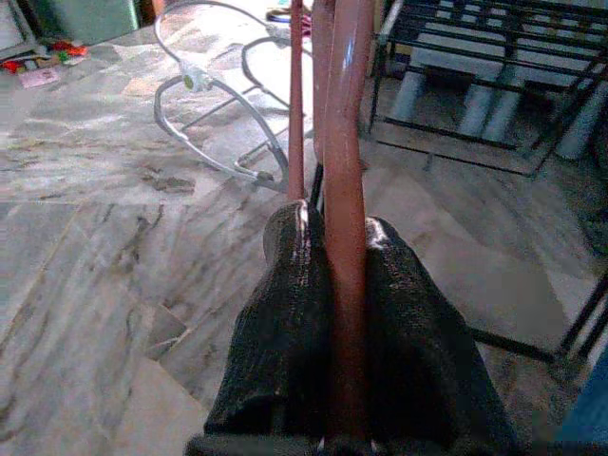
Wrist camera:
larger camera distance point (81, 159) or point (200, 398)	Point (81, 159)
camera range gap point (487, 182) over point (45, 217)	19 centimeters
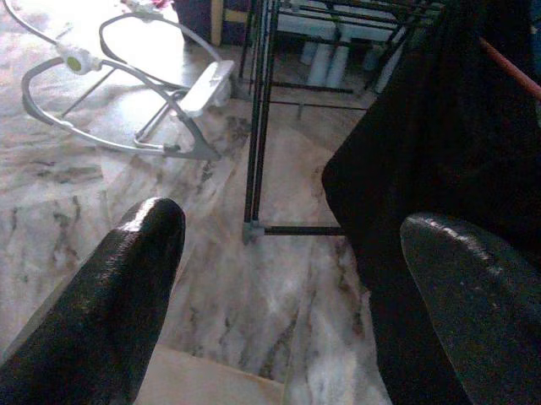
larger camera distance point (473, 385) or point (46, 105)	Point (46, 105)
camera range gap point (148, 15) over point (486, 315)	103 centimeters
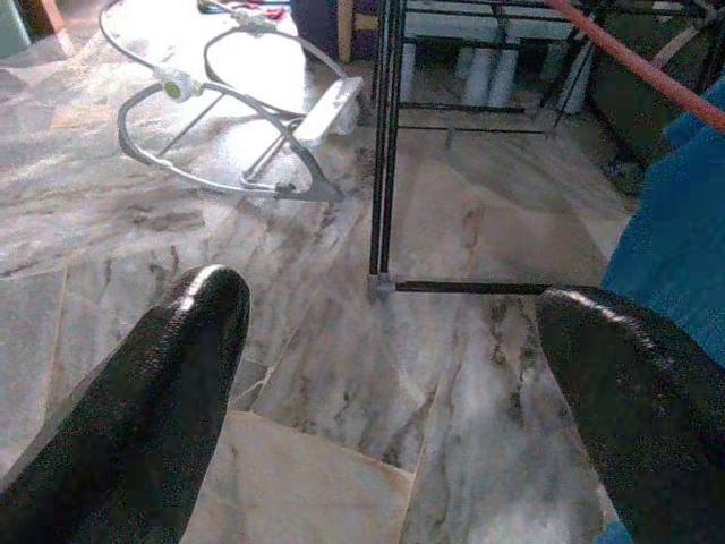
larger camera distance point (257, 188) or point (408, 459)	Point (257, 188)
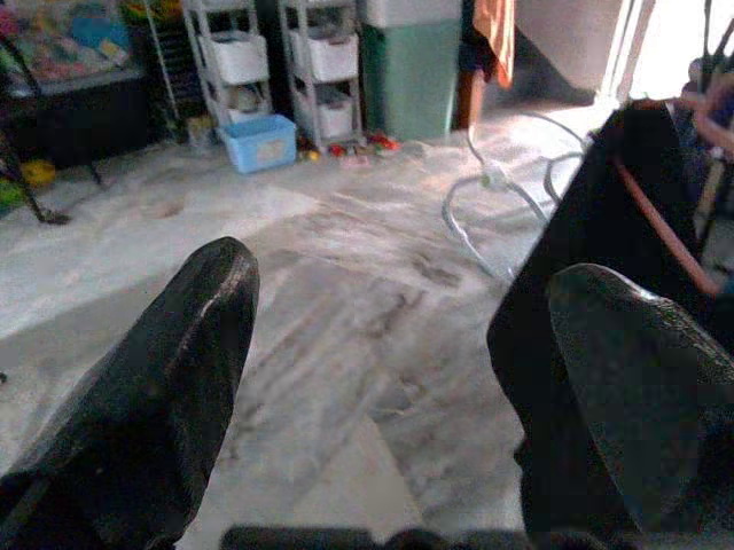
larger camera distance point (174, 484) or point (640, 201)	Point (640, 201)
